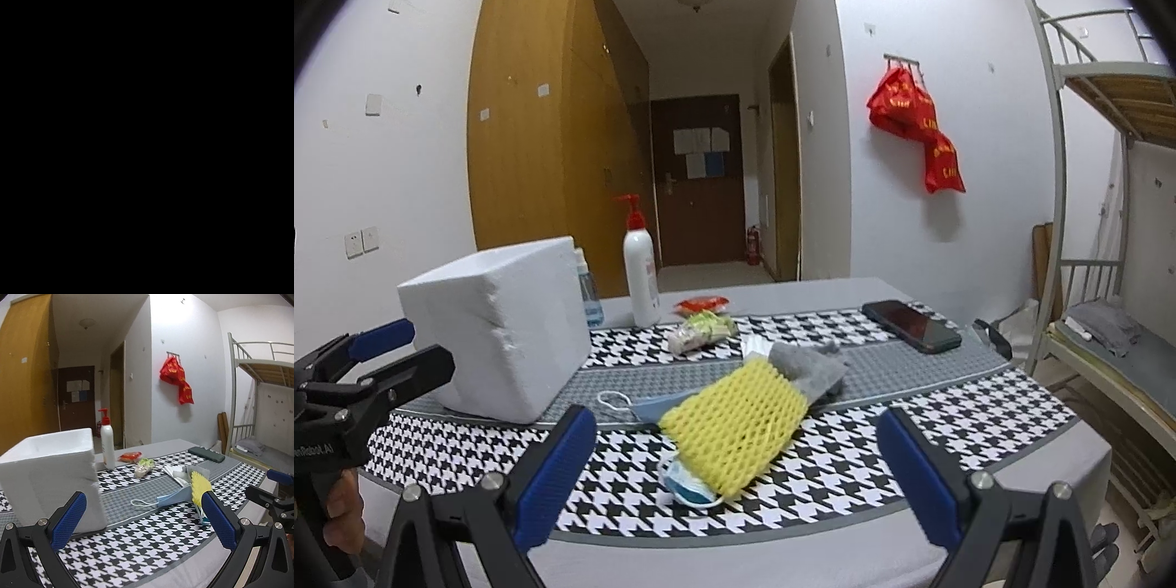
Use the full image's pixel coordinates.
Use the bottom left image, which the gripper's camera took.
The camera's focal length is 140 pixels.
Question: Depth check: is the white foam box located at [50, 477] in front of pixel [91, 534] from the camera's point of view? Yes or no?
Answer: Yes.

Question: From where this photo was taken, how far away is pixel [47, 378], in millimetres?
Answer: ~1666 millimetres.

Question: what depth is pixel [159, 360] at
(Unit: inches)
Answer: ~55.6 inches.

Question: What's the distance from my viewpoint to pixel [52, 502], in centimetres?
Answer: ~16.2 centimetres.

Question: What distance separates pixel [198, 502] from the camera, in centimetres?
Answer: ~22.8 centimetres.

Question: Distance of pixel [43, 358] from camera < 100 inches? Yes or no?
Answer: Yes.

